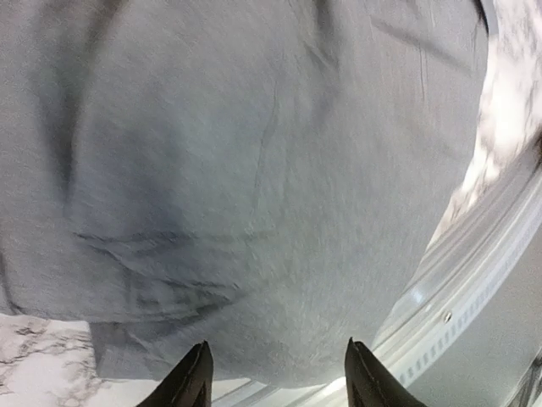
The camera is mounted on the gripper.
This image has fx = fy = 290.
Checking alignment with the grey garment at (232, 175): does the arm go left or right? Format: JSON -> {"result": "left"}
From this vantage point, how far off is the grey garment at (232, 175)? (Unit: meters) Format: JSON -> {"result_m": 0.149}
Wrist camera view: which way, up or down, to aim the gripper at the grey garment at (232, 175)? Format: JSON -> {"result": "up"}
